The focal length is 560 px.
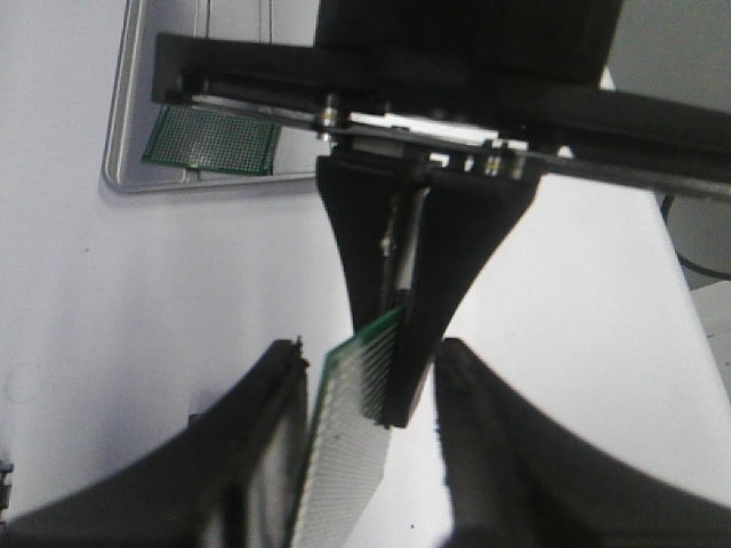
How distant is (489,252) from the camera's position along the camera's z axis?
124mm

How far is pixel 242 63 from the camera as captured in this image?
142mm

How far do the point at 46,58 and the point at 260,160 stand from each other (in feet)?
0.581

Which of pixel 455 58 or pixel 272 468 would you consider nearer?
pixel 272 468

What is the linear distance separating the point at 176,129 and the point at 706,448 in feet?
1.118

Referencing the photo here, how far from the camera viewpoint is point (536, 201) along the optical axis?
33.3 cm

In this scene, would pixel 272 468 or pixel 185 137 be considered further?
pixel 185 137

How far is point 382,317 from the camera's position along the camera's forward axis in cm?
12.6

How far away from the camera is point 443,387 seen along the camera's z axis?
10.8cm

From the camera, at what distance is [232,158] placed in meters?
0.344

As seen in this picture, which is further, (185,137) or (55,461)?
(185,137)

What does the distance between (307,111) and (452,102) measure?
3.8 cm

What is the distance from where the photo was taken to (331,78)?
0.132 meters

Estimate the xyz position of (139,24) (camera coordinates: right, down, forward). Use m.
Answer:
(-0.158, -0.157, 0.395)

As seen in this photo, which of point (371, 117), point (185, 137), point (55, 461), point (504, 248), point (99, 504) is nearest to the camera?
point (99, 504)

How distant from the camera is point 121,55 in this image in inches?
14.71

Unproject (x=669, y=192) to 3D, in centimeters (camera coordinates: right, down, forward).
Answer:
(7.0, -1.3, 13.1)

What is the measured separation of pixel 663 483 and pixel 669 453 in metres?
0.240

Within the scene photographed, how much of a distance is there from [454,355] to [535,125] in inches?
2.08

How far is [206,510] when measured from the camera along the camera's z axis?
0.204 ft

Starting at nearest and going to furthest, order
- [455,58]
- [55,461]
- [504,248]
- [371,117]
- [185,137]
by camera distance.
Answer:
[455,58]
[371,117]
[55,461]
[504,248]
[185,137]

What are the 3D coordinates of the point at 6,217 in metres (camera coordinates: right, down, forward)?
(-0.211, -0.018, 0.331)

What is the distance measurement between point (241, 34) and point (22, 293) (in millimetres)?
217
